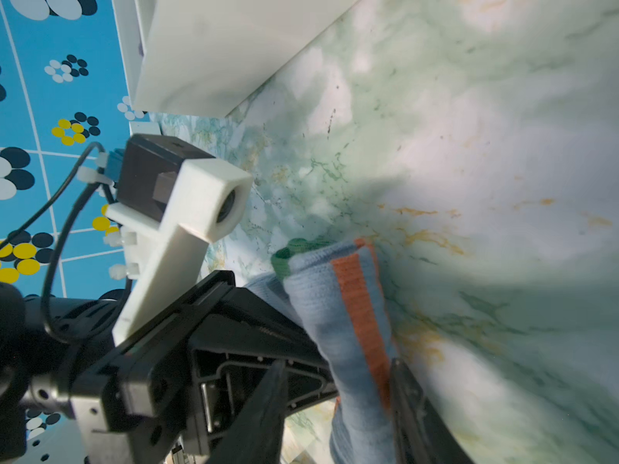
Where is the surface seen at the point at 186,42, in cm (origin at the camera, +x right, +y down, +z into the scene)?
(-6.0, -8.8, 13.2)

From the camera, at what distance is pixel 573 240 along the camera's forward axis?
66 millimetres

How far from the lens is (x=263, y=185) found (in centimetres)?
21.0

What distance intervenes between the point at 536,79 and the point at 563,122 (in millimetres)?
14

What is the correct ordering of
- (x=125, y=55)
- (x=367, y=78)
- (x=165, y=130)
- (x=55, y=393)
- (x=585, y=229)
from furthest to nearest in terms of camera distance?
(x=165, y=130) > (x=125, y=55) > (x=55, y=393) > (x=367, y=78) > (x=585, y=229)

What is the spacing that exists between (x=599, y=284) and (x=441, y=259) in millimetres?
45

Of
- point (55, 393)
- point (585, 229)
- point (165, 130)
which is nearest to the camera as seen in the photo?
point (585, 229)

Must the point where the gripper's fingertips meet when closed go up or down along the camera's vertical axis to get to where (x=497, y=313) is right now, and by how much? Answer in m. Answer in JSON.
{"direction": "up", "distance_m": 0.022}

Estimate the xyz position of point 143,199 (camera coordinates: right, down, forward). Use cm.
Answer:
(-7.0, -1.3, 11.7)

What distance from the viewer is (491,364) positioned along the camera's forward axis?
90mm

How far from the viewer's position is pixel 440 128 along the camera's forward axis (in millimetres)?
91

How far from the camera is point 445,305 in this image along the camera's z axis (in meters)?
0.10

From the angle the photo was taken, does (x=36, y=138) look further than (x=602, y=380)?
Yes

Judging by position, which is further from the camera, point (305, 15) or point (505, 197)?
point (305, 15)

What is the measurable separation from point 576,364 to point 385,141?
0.10m

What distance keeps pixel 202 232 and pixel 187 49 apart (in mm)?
93

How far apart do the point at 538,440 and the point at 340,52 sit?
0.17 m

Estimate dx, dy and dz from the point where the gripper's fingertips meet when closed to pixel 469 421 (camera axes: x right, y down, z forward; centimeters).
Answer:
(5.6, 2.3, 0.5)

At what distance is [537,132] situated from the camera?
6.9 cm

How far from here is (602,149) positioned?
59mm

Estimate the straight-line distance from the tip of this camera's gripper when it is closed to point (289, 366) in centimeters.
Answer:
4.6

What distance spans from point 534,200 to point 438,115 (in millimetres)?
42

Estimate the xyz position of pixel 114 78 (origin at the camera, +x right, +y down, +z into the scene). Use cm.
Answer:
(-41.6, -31.0, 59.6)

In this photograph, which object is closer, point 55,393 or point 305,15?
point 305,15

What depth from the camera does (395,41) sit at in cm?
10.1

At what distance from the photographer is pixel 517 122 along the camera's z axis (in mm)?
73

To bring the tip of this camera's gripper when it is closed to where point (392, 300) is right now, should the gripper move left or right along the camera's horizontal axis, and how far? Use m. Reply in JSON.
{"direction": "right", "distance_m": 0.032}
